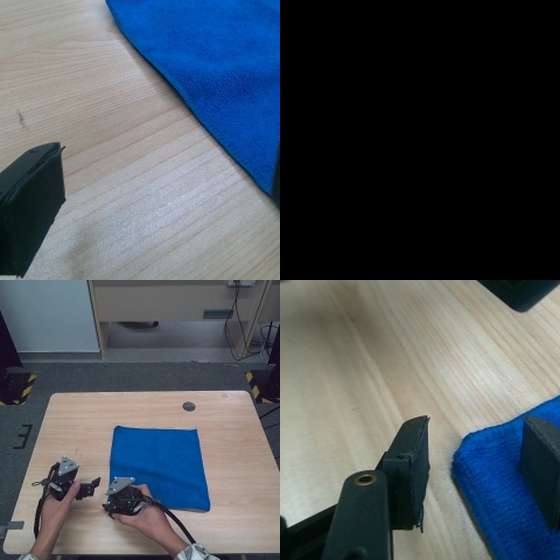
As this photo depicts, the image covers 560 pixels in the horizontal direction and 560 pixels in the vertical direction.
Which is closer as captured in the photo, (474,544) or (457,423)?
(474,544)

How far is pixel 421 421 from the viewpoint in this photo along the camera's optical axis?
0.302ft

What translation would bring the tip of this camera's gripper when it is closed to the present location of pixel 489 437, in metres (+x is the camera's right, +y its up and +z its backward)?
(0.009, -0.002, -0.006)

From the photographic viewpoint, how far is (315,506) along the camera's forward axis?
0.379 feet

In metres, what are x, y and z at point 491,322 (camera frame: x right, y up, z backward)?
(0.044, 0.060, -0.152)

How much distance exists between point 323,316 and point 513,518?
0.162 metres

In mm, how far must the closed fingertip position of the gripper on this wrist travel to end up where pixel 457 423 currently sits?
15

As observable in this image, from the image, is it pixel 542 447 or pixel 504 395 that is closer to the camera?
pixel 542 447

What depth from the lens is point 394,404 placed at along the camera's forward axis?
0.134m

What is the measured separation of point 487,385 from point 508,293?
0.055 metres

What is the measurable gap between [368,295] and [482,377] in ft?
0.330

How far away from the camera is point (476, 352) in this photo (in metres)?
0.142

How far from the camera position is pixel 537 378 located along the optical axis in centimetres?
12.9

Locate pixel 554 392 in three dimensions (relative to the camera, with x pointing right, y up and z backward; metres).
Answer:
(0.070, 0.014, -0.124)

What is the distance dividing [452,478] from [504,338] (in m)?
0.089

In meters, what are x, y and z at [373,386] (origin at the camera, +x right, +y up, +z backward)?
(-0.024, 0.018, -0.141)

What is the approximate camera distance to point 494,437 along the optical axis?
11.6cm

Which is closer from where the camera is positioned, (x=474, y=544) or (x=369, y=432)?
(x=474, y=544)

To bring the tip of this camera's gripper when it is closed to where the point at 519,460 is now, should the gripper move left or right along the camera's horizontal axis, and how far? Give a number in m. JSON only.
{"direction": "right", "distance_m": 0.020}

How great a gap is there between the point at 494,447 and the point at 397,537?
5.6 cm

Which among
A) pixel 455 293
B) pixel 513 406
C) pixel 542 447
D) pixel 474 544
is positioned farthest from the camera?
pixel 455 293

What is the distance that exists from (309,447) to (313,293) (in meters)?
0.116

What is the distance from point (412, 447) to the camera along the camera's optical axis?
0.076 metres

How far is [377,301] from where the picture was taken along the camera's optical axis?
0.172m

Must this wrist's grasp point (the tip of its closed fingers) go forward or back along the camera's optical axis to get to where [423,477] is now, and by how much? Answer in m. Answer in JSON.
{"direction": "back", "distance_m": 0.025}

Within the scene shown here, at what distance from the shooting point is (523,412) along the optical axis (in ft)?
0.398

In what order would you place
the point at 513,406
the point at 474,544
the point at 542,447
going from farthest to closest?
the point at 513,406
the point at 474,544
the point at 542,447
